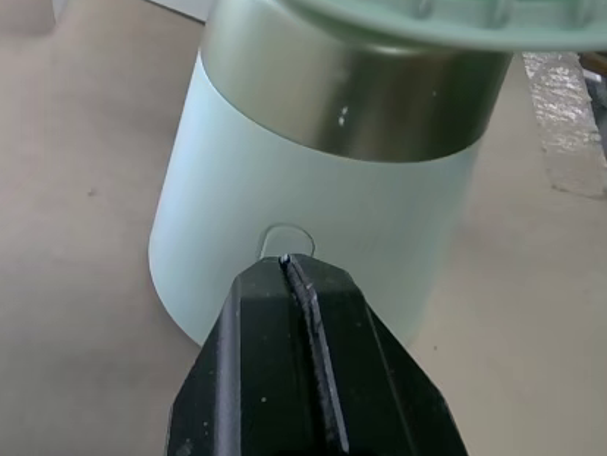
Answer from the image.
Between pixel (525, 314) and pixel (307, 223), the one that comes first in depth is pixel (307, 223).
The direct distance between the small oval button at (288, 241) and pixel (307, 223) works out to 0.5 cm.
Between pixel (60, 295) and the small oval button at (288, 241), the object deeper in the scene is pixel (60, 295).
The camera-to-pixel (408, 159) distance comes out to 10.7 cm.
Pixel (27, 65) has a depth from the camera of 20.9 cm.
